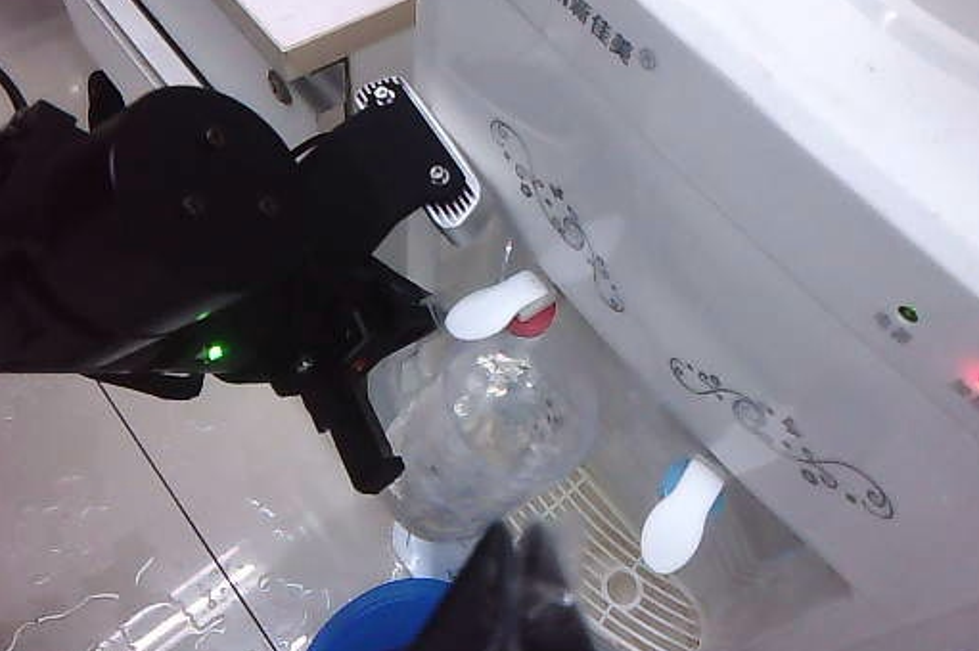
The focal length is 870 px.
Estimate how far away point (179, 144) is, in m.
0.232
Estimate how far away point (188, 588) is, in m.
0.978
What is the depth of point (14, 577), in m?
0.950
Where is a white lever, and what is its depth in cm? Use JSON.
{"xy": [675, 525], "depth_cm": 31.7}
